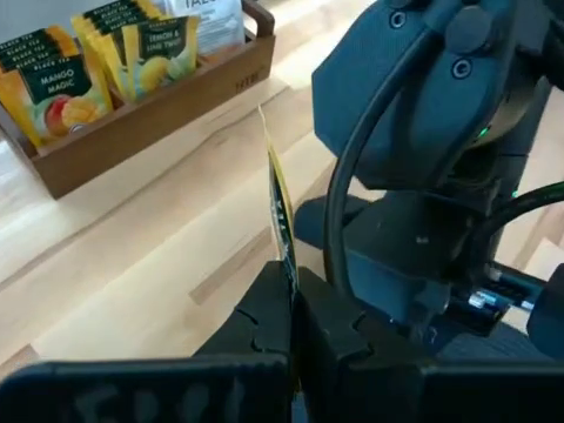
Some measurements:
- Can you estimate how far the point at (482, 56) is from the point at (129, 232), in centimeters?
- Approximately 25.5 centimeters.
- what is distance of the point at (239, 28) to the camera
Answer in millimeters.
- About 359 millimeters from the camera.
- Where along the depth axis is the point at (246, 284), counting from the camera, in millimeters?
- 282 millimeters or so.
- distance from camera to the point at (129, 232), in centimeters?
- Approximately 28.7 centimeters.
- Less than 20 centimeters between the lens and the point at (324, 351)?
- yes
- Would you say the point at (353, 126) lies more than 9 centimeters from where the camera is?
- yes
